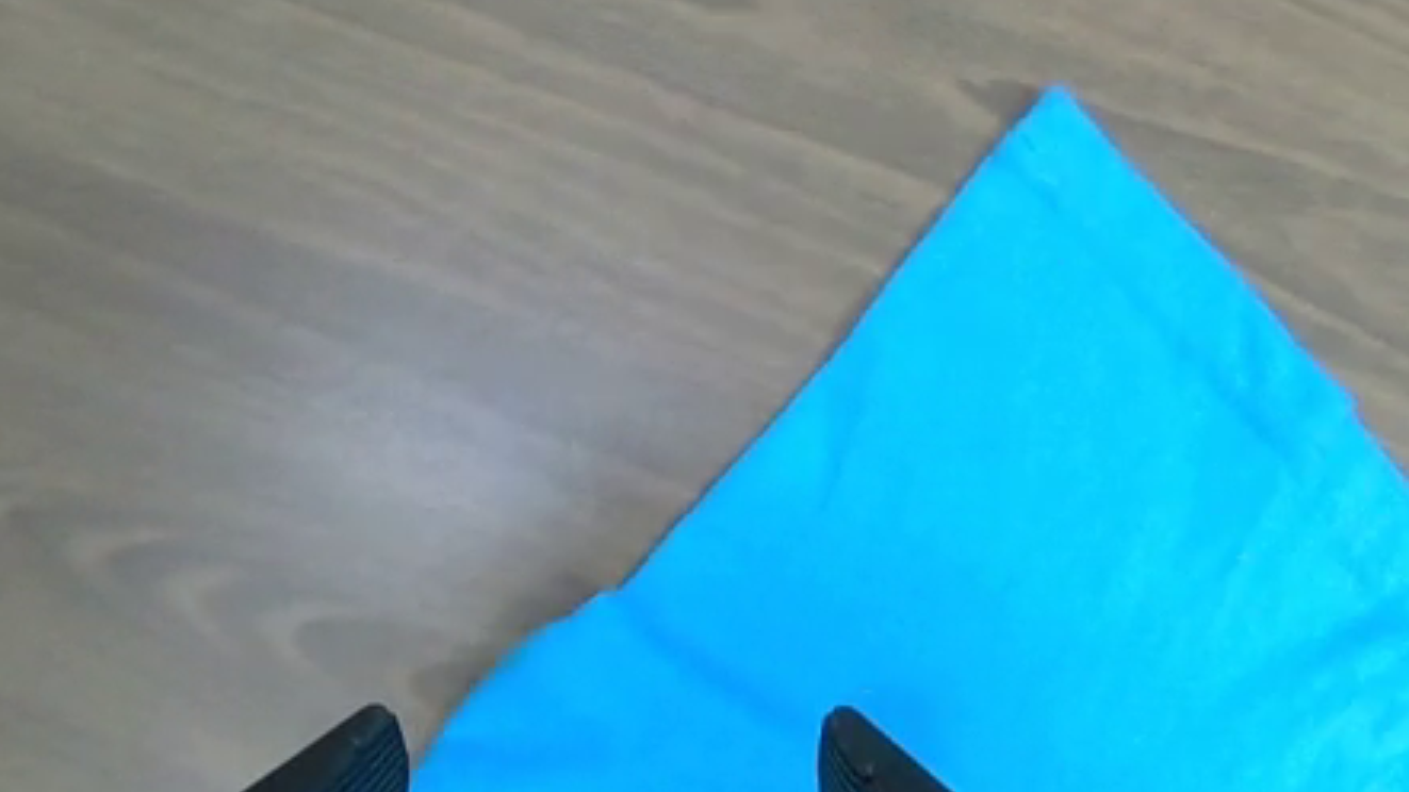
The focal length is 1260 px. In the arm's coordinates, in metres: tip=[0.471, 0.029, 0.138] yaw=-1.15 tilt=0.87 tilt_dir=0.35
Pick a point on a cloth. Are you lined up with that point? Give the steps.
Cloth: at (1071, 525)
Spot straight below the gripper: (583, 662)
Offset right in the picture ≈ 0.109 m
Offset up in the picture ≈ 0.030 m
Picture right, in the arm's axes = (cos(yaw), sin(yaw)) = (cos(-1.15), sin(-1.15)) = (0.408, -0.913)
Picture up, in the arm's axes = (-sin(yaw), cos(yaw)) = (0.913, 0.408)
Move = offset right × picture right + offset up × picture up = 0.109 × (0.408, -0.913) + 0.030 × (0.913, 0.408) = (0.072, -0.087) m
Goal = tip + move = (0.471, 0.029) + (0.072, -0.087) = (0.543, -0.058) m
Length of the move = √(0.072² + (-0.087)²) = 0.113 m
Lined up (within 0.02 m)? 0.113 ≥ 0.02, so no
